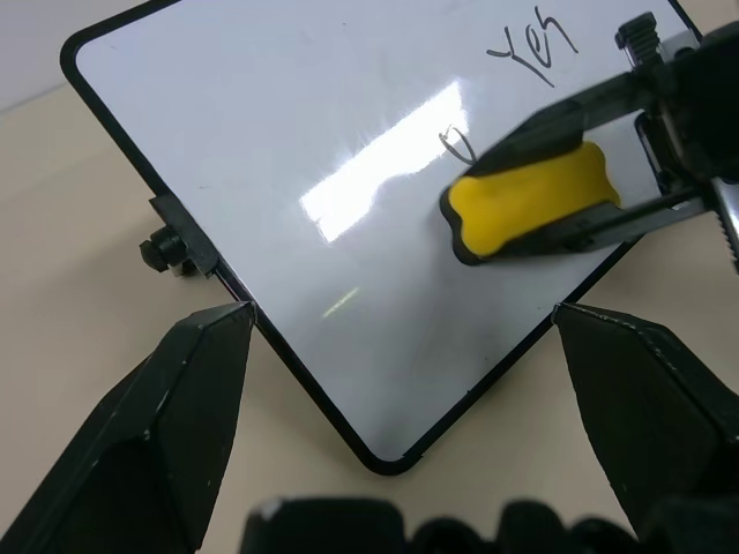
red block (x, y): red block not visible
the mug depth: not in this picture
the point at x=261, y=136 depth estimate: 15.8 cm
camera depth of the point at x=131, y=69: 14.7 cm
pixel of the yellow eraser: x=530, y=208
